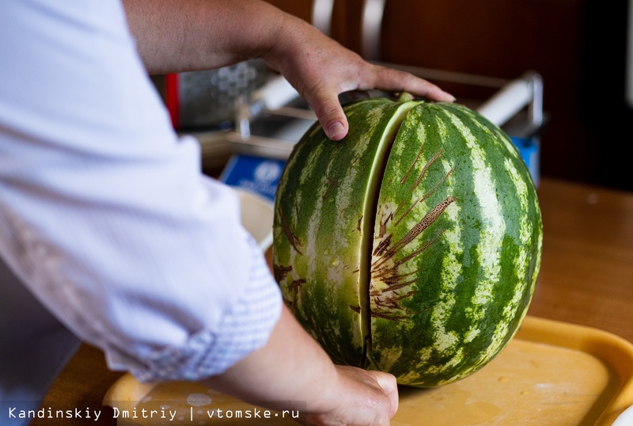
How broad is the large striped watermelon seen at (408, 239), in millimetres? I'd put it at 259 millimetres.
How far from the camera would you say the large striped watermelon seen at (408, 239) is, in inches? About 39.6 inches.
